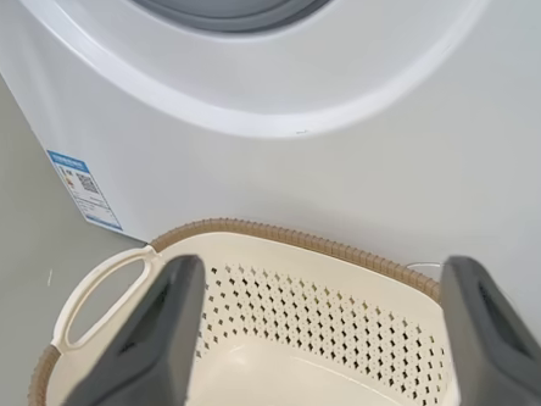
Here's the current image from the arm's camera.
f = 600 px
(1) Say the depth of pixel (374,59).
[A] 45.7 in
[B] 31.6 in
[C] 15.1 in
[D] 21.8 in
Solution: C
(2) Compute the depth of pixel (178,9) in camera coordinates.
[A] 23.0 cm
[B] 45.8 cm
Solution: B
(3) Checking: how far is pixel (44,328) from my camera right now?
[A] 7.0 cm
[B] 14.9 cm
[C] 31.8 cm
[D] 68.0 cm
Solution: D
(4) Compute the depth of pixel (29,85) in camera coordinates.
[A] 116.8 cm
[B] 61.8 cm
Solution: B
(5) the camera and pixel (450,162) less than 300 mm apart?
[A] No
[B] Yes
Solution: A
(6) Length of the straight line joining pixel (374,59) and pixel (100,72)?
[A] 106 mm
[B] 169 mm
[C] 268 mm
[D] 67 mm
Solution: C
